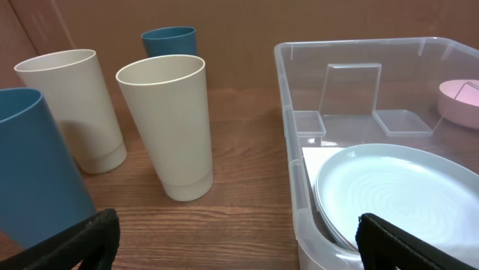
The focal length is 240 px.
**To line up the gripper with the blue cup seen at (x=46, y=199), which way, right or left, should the gripper be moved in the camera's view?**
Left.

**In the camera's view, which way would the beige cup seen at (x=182, y=121) need to slide to line up with the blue cup seen at (x=46, y=199): right or left?**
Left.

**Sorting the beige cup seen at (x=182, y=121) and the blue cup seen at (x=46, y=199) by pixel row counted from the top, largest first, which ends up first in the list: the beige cup seen at (x=182, y=121) or the blue cup seen at (x=46, y=199)?**
The blue cup.

**Which gripper side, left or right, should face the beige cup seen at (x=182, y=121) for a sideways push, as the camera sees it?**
Left.

**Is the container seen at (x=360, y=90) closer to the right or left edge of the photo?**
Right.

**Scanning this photo from top to bottom, which of the beige cup seen at (x=182, y=121) or the blue cup seen at (x=46, y=199) do you reach last?**
The blue cup.

